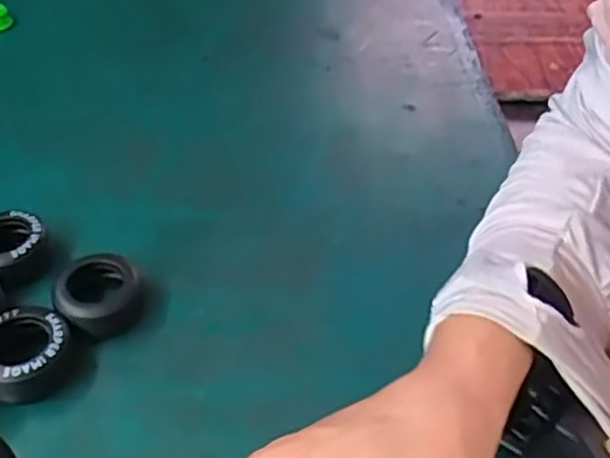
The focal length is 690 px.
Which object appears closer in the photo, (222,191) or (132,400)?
(132,400)

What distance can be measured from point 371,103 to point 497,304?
0.981 ft

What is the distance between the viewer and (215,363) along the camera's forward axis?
0.378 m

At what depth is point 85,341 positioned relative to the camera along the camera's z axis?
381 millimetres

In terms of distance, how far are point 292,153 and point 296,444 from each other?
31.4cm

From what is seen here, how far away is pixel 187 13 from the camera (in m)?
0.650

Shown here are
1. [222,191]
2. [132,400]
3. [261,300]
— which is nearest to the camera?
[132,400]

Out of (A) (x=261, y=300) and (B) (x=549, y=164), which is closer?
(B) (x=549, y=164)

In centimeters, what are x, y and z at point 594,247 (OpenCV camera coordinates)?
(13.9, 0.9, 33.7)

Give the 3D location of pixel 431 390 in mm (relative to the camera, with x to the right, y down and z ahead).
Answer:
(45, 57, 247)

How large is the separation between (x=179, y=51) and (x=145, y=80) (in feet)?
0.154

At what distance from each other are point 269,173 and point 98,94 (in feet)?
0.611

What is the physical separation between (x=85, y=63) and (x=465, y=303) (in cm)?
46.3

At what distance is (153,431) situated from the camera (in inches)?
13.60

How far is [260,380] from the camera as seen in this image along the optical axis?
1.225 ft

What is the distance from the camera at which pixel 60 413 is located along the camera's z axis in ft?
1.160

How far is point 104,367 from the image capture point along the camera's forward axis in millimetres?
374

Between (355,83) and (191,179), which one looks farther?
(355,83)

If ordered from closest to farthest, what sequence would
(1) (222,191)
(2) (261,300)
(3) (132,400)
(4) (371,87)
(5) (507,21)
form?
(3) (132,400), (2) (261,300), (1) (222,191), (4) (371,87), (5) (507,21)

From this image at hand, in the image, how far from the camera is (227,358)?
0.382m

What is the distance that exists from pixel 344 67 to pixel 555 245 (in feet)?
1.062

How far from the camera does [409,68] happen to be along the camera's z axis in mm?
597

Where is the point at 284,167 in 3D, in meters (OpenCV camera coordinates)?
(-0.015, -0.045, 0.510)
